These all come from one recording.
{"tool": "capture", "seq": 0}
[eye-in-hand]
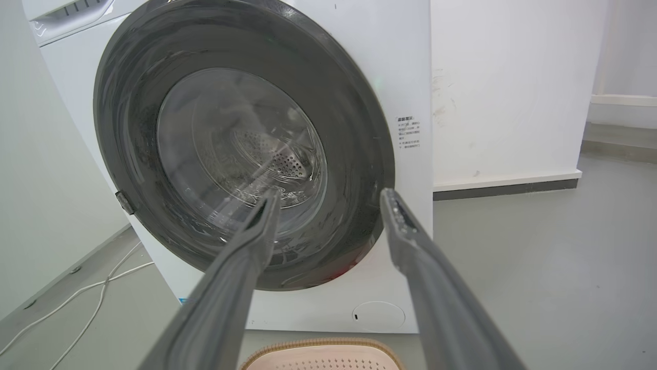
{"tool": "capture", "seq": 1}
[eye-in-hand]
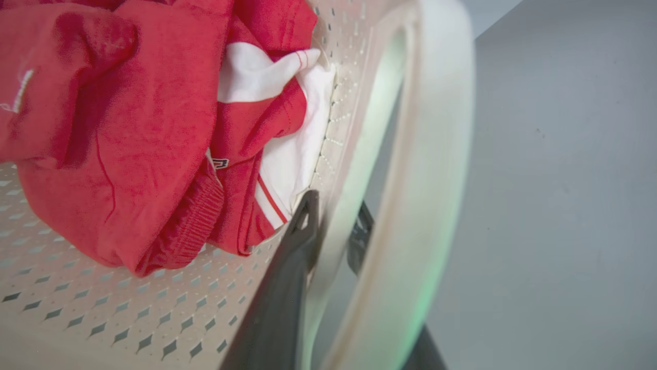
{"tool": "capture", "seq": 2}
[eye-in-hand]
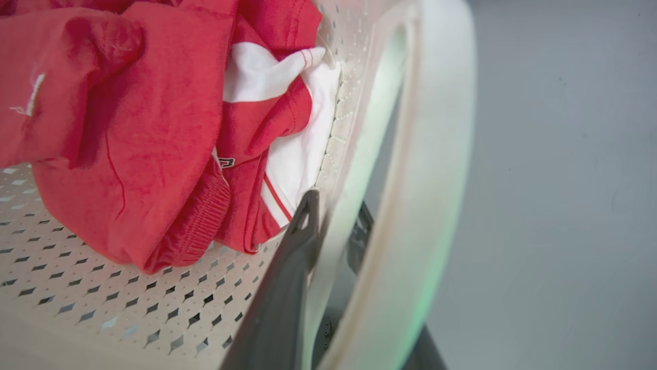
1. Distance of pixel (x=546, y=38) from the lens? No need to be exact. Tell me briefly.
Looking through the camera, pixel (x=546, y=38) is about 0.38 meters away.
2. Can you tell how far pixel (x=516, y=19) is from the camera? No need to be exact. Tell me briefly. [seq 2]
The depth of pixel (x=516, y=19) is 0.39 meters.
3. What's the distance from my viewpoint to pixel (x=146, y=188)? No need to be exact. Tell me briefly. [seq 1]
The image puts pixel (x=146, y=188) at a depth of 0.17 meters.
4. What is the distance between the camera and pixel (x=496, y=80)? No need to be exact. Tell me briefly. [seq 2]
The camera is separated from pixel (x=496, y=80) by 0.39 meters.
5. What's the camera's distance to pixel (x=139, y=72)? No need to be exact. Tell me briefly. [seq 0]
Pixel (x=139, y=72) is at a depth of 0.37 meters.
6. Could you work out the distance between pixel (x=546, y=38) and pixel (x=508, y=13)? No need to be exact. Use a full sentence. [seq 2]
The actual distance between pixel (x=546, y=38) and pixel (x=508, y=13) is close to 0.07 meters.
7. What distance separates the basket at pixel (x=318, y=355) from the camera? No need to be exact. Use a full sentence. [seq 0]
The image puts the basket at pixel (x=318, y=355) at a depth of 0.49 meters.
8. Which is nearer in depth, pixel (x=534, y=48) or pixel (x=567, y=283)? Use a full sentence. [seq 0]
In the comparison between pixel (x=534, y=48) and pixel (x=567, y=283), the closer to the camera is pixel (x=567, y=283).
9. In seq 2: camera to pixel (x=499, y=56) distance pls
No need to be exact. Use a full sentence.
Seen from the camera, pixel (x=499, y=56) lies at a depth of 0.39 meters.
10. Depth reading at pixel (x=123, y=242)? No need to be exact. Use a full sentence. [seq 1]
The distance from the camera to pixel (x=123, y=242) comes out to 0.17 meters.
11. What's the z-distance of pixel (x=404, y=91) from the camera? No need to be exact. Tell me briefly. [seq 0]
From the lens, pixel (x=404, y=91) is about 0.32 meters away.
